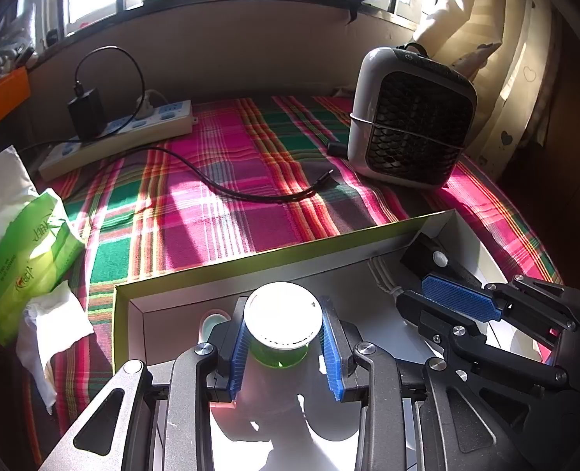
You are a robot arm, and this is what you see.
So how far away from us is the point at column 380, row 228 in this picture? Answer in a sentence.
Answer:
The range from the camera to the point at column 380, row 228 is 14.0 cm.
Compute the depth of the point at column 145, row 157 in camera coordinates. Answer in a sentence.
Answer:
From the viewpoint of this photo, the point at column 145, row 157 is 23.3 cm away.
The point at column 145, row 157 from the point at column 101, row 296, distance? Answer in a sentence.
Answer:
The Euclidean distance from the point at column 145, row 157 to the point at column 101, row 296 measures 17.4 cm.
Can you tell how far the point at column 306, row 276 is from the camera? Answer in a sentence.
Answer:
Seen from the camera, the point at column 306, row 276 lies at a depth of 15.2 cm.
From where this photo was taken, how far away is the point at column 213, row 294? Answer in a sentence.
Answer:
The estimated depth of the point at column 213, row 294 from the camera is 13.1 cm.
